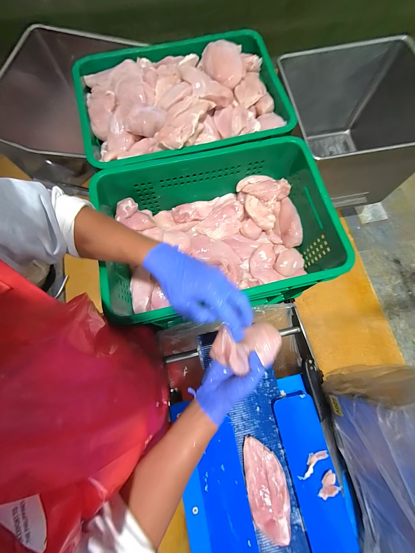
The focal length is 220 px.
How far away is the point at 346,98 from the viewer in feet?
4.46

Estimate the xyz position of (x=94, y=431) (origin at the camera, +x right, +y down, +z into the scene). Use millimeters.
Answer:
(-116, 158, 227)

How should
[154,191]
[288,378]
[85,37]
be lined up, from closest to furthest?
[288,378], [154,191], [85,37]

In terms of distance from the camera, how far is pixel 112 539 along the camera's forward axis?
0.28 meters

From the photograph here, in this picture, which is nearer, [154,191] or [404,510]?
[404,510]

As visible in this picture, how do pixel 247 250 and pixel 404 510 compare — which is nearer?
pixel 404 510

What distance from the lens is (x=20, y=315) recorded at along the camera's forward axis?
19.0 cm

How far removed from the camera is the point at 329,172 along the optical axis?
1.03 meters

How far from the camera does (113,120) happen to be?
531mm

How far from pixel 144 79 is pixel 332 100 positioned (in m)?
1.35

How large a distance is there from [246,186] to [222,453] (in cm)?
65.3

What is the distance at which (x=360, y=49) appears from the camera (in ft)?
3.73

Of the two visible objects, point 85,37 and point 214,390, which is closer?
point 214,390

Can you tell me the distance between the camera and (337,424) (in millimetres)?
476

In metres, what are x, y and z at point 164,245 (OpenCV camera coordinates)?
(-0.065, -0.047, 0.334)

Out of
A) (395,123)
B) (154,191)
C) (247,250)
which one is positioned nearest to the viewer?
(154,191)

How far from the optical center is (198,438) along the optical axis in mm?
344

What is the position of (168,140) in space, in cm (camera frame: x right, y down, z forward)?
(-8.9, -31.4, 51.0)

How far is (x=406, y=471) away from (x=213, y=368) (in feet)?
0.96

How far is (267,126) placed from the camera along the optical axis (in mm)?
583

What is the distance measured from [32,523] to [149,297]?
15.54 inches

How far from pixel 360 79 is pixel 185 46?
1256 mm

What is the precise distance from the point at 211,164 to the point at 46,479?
59.6cm
